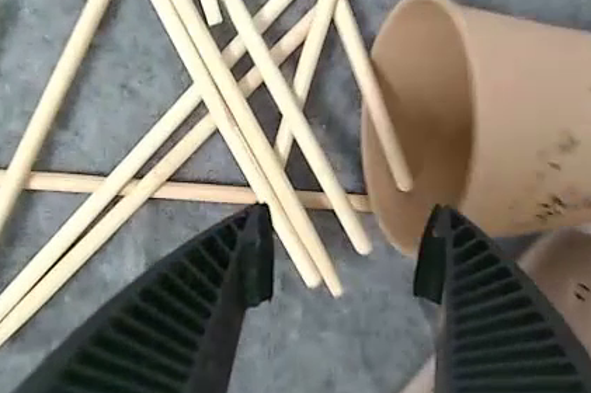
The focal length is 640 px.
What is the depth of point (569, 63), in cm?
16.9
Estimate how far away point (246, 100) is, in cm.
21.0
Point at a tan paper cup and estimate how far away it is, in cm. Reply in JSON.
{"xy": [534, 125], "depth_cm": 16.0}
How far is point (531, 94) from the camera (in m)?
0.161
